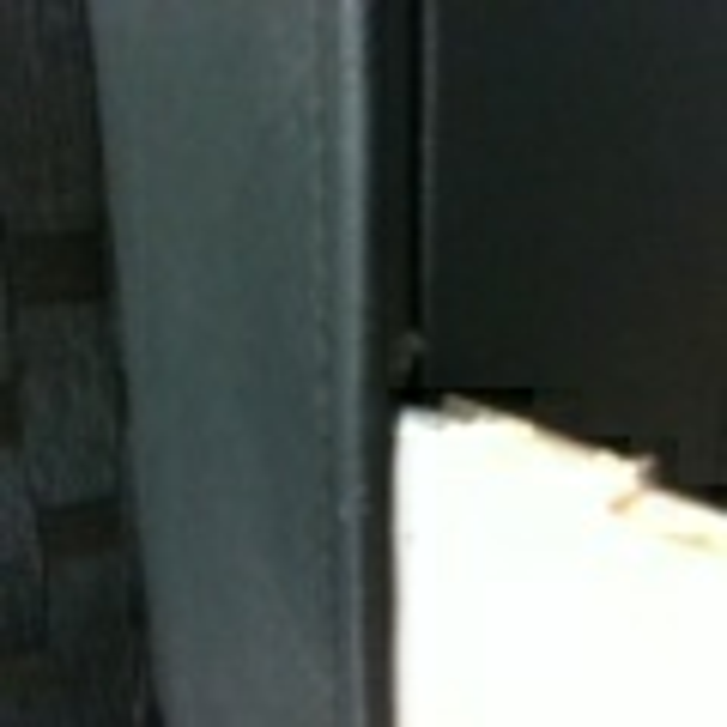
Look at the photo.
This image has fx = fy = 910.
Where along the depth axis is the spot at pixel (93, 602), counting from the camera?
42.8 cm.

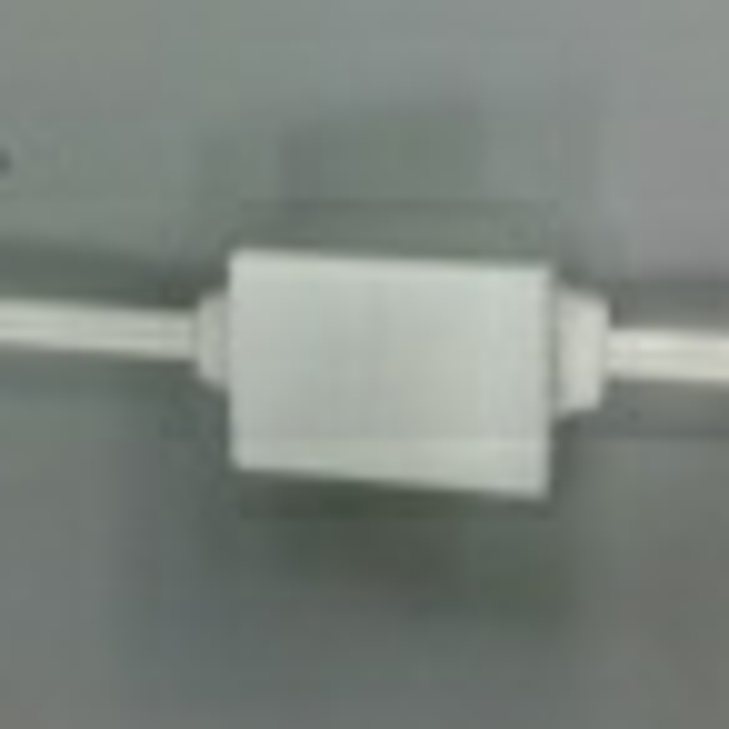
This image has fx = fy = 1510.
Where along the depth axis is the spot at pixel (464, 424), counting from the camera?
20.2 cm.

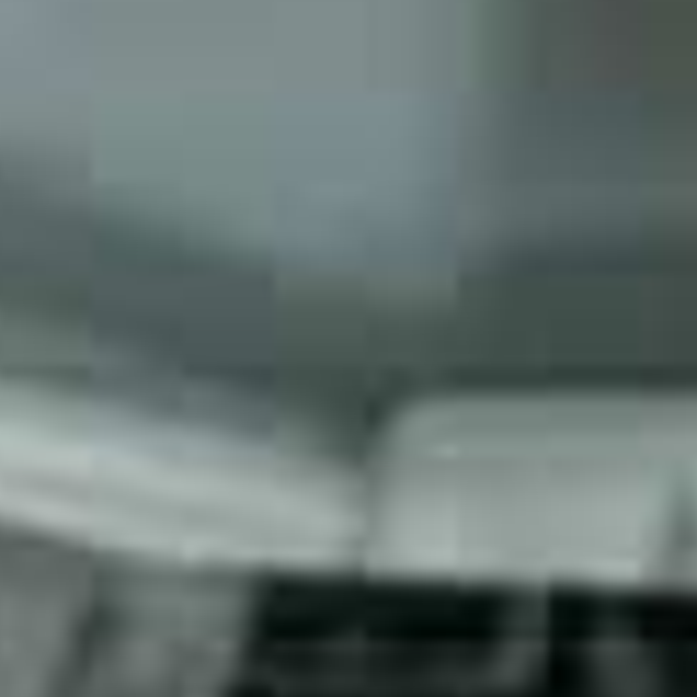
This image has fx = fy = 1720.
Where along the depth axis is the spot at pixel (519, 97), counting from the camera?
8.1 cm.

